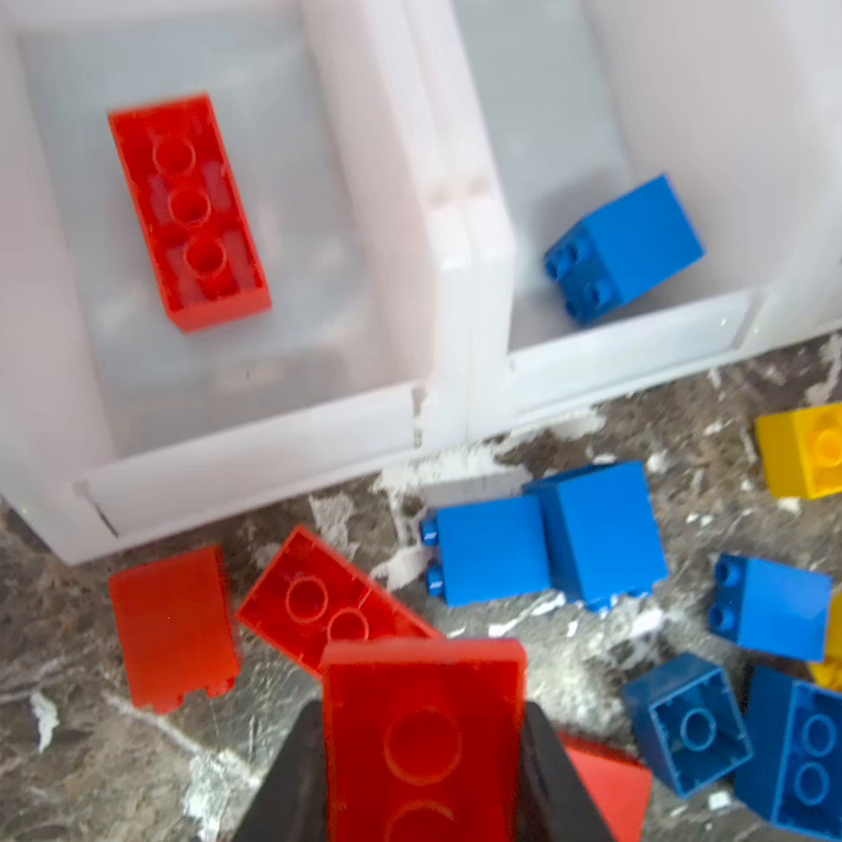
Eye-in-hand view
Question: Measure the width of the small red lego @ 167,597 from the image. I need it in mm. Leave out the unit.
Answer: 33

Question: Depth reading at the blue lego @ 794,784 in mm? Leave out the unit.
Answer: 196

